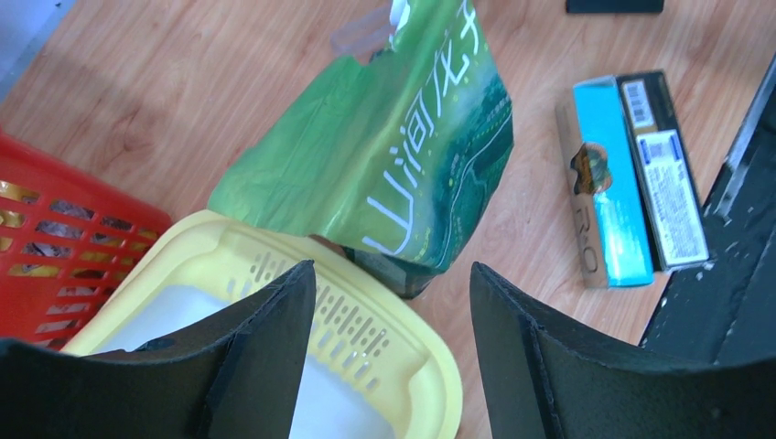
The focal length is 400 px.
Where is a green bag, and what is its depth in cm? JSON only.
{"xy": [370, 173], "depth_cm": 19.0}
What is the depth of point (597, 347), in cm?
7.5
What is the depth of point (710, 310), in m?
0.372
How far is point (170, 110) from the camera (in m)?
0.424
